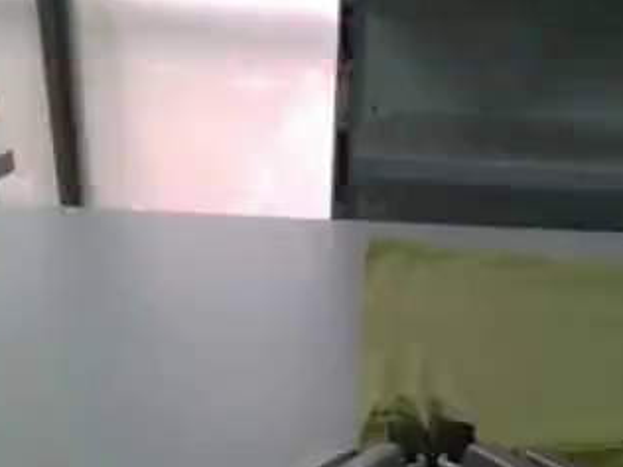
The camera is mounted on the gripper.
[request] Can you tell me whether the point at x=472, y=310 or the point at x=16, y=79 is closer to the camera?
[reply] the point at x=472, y=310
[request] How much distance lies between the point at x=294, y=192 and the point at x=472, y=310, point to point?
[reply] 1.34 metres
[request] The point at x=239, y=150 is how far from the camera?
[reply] 1.69 metres
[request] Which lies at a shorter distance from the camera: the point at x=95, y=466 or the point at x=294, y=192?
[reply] the point at x=95, y=466
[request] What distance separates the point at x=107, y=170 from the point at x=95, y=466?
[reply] 1.58 metres
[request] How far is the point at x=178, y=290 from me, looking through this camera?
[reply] 0.41 metres
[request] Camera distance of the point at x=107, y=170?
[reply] 1.75 metres
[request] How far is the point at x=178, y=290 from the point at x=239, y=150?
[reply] 1.31 metres
